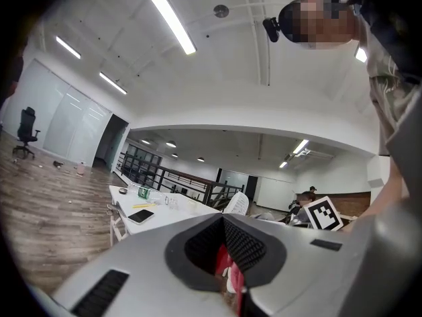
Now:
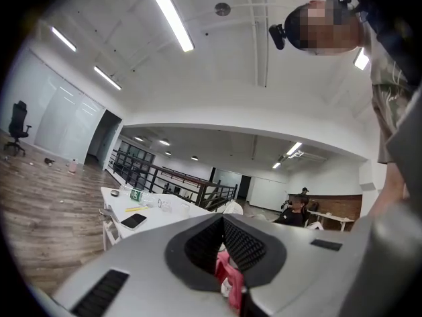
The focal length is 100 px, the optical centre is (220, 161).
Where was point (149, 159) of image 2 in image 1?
[156, 162]
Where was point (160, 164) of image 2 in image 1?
[167, 166]
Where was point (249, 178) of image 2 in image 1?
[255, 178]
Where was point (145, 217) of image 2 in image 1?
[152, 213]
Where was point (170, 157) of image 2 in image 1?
[177, 159]
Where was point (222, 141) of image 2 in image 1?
[228, 141]
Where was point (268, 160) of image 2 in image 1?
[275, 160]
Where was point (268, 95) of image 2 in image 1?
[271, 93]
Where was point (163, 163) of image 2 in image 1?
[170, 165]
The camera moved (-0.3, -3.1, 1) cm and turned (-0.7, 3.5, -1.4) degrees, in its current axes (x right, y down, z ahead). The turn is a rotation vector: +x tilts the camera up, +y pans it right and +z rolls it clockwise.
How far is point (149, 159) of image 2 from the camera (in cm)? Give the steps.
In image 1: (156, 162)
Lens distortion: too large to triangulate
Depth ≈ 666.4 cm
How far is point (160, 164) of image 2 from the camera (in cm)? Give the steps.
In image 1: (167, 166)
Lens distortion: too large to triangulate
Depth ≈ 717.7 cm
